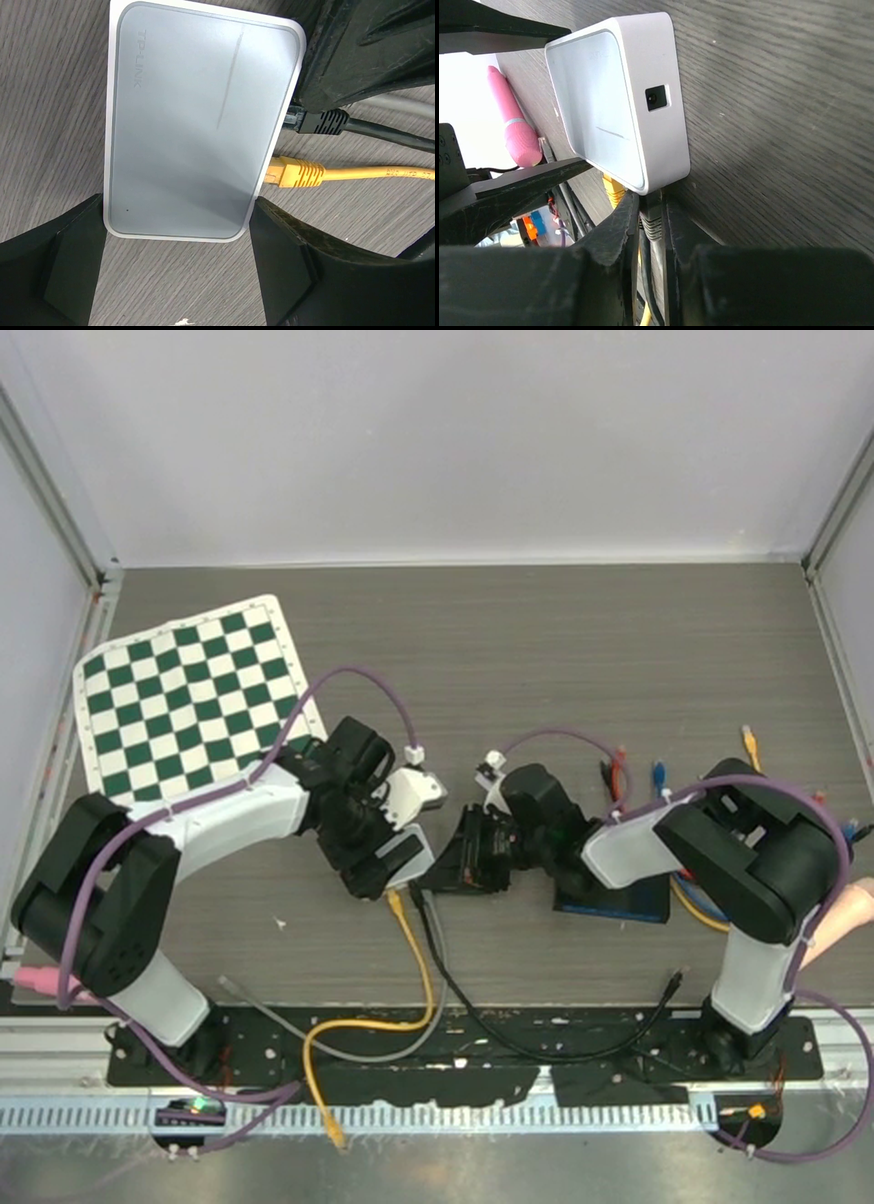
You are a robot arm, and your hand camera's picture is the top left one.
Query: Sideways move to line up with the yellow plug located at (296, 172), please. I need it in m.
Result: Right 0.057 m
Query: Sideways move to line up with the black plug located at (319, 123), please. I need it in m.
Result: Right 0.063 m
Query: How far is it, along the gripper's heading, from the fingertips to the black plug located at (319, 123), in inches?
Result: 0.6 in
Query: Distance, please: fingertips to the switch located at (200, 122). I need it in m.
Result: 0.050 m
